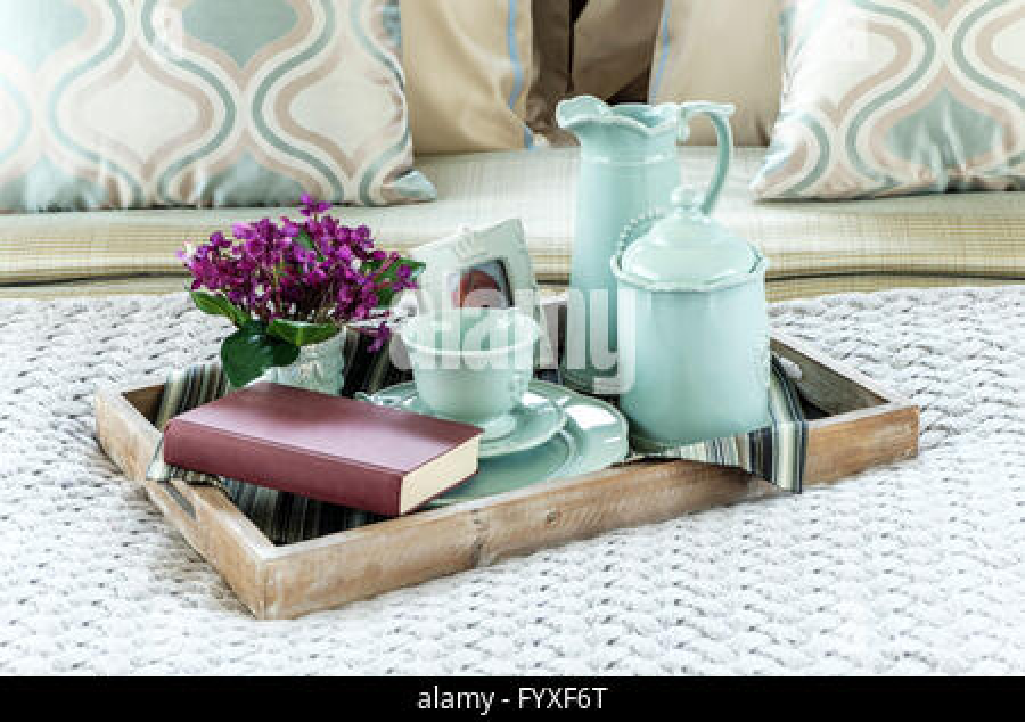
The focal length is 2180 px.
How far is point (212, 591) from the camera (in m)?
1.48
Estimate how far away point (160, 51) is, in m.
2.25
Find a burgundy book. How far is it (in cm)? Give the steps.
Position in the image: (324, 447)
Opposite edges: (165, 429), (474, 465)
Size in the image = √((474 - 165)² + (465 - 429)²) = 311 px
Real size ≈ 21.7 cm
Depth = focal length · real size / size in the image = 2180 · 21.7 / 311 = 152.1 cm
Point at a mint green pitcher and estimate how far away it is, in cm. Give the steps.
Position in the image: (618, 206)
Opposite edges: (572, 386), (650, 105)
Size in the image = √((650 - 572)² + (386 - 105)²) = 292 px
Real size ≈ 22.6 cm
Depth = focal length · real size / size in the image = 2180 · 22.6 / 292 = 168.7 cm
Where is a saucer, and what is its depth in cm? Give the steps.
Position in the image: (493, 445)
Opposite edges: (367, 397), (561, 429)
Size in the image = √((561 - 367)² + (429 - 397)²) = 197 px
Real size ≈ 14.7 cm
Depth = focal length · real size / size in the image = 2180 · 14.7 / 197 = 162.7 cm
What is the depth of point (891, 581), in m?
1.45
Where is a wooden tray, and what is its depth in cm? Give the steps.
Position in the image: (493, 520)
Opposite edges: (185, 534), (916, 445)
Size in the image = √((916 - 185)² + (534 - 445)²) = 736 px
Real size ≈ 51.5 cm
Depth = focal length · real size / size in the image = 2180 · 51.5 / 736 = 152.5 cm
